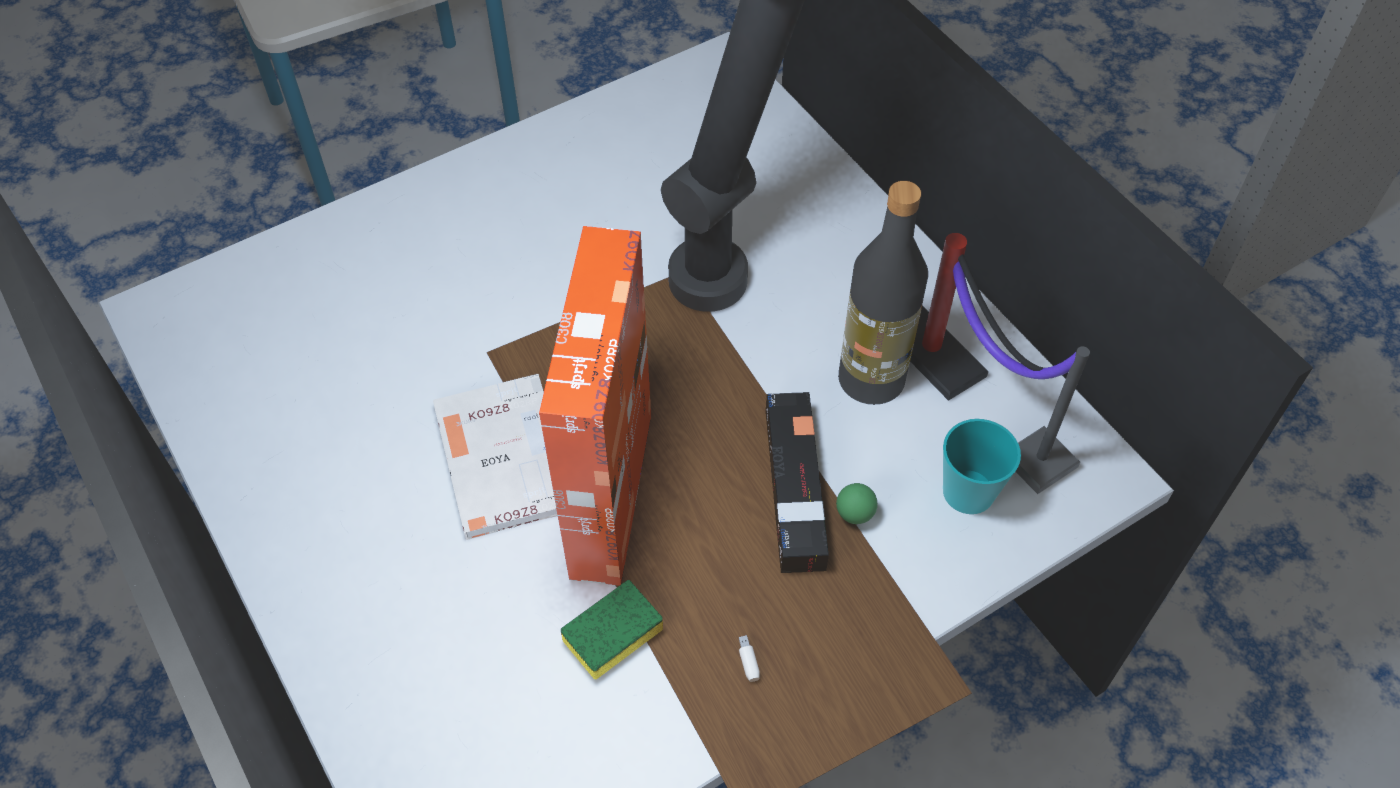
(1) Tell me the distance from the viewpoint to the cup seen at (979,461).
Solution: 1.4 metres
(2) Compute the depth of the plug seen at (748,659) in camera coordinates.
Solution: 1.3 metres
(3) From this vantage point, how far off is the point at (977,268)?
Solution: 1.8 metres
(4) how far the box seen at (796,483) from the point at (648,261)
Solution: 0.4 metres
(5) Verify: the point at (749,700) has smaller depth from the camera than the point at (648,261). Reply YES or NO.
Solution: YES
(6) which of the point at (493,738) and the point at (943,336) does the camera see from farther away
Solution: the point at (943,336)
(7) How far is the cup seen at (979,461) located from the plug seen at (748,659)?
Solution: 0.3 metres
